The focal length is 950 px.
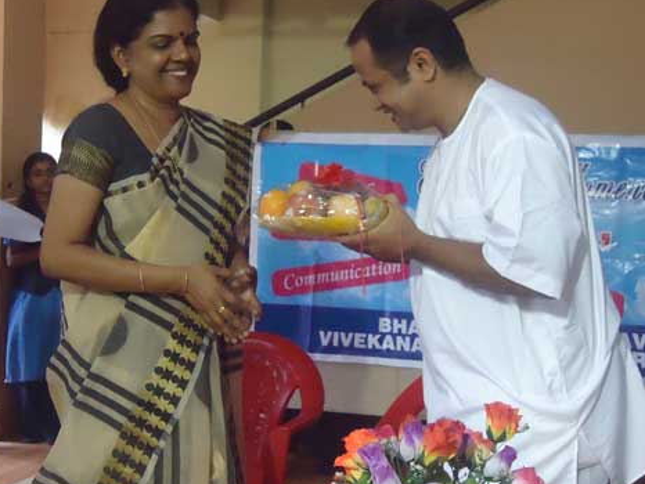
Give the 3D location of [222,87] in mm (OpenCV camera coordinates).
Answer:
(-822, -1266, 7816)

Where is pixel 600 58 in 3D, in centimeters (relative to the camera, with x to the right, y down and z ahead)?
(152, -100, 518)

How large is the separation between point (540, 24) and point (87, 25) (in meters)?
4.74

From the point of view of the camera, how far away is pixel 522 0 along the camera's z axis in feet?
17.2

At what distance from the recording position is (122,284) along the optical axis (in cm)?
164

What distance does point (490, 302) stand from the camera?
1.41 meters

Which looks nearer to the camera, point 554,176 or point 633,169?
point 554,176

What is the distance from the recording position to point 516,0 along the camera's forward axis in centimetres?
527

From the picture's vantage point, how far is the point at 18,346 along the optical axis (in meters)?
4.81

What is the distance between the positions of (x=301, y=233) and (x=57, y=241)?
464 mm

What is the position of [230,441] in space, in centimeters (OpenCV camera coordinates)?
(-18, 38, 184)

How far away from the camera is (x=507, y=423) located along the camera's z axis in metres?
1.01

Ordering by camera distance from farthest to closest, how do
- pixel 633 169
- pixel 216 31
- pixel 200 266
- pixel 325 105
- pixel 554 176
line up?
pixel 216 31 > pixel 325 105 > pixel 633 169 > pixel 200 266 > pixel 554 176

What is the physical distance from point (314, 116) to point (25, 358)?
235 centimetres

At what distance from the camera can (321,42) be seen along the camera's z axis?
7601 mm

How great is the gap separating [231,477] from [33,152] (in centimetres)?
362

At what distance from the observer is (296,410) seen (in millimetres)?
4309

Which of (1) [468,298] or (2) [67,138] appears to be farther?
(2) [67,138]

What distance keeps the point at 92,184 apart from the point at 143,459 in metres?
0.50

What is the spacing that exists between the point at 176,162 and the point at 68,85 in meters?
7.17

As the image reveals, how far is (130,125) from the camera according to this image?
174 centimetres

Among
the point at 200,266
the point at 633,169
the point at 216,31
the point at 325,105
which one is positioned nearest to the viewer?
the point at 200,266
